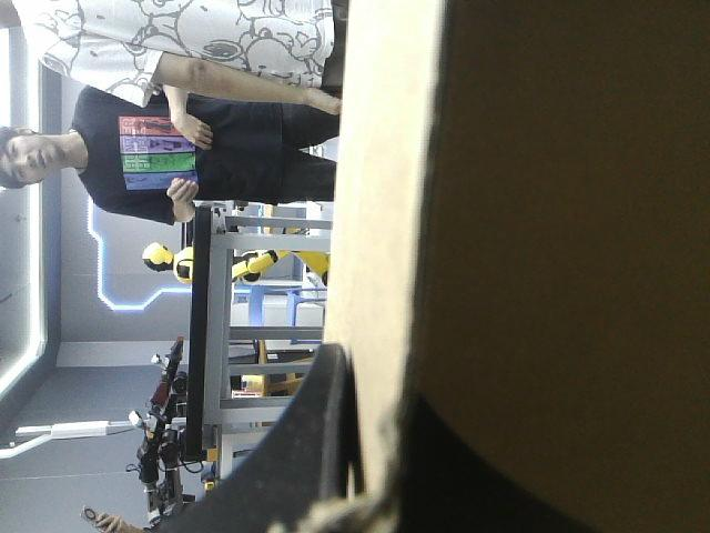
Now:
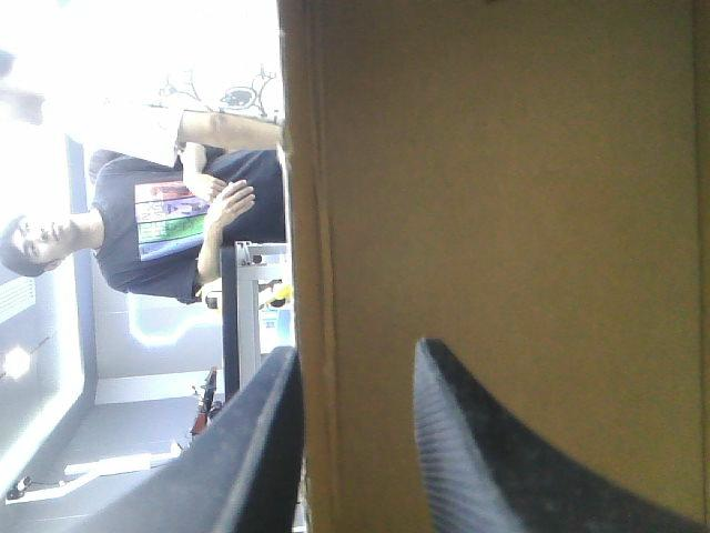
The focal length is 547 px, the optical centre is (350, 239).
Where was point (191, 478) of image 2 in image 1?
on the gripper
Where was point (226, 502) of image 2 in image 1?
on the gripper
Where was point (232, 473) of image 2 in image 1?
on the gripper
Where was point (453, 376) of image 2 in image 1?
on the gripper
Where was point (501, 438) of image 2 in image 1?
on the gripper
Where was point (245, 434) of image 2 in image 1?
on the gripper
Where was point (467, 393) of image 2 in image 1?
on the gripper
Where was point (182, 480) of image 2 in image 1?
on the gripper
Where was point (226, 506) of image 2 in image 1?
on the gripper
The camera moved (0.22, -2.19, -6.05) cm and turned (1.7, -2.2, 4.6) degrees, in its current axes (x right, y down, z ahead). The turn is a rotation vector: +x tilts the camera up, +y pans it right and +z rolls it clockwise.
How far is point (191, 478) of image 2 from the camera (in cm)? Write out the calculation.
Match in image 1: it moves with the camera, so can't triangulate
Depth by eye ≈ 7.1 cm
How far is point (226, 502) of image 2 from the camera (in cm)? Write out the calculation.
Match in image 1: it moves with the camera, so can't triangulate
Depth by eye ≈ 6.4 cm
